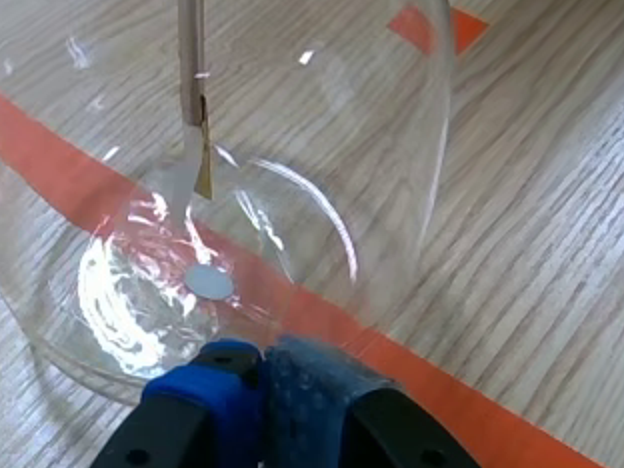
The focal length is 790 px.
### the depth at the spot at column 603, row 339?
Close to 18.5 cm.

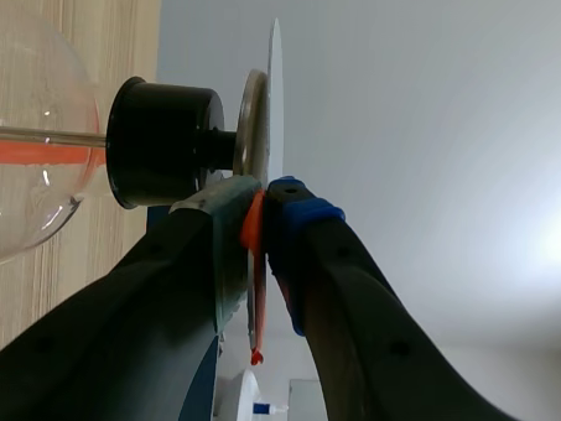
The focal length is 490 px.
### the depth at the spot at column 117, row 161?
Close to 13.2 cm.

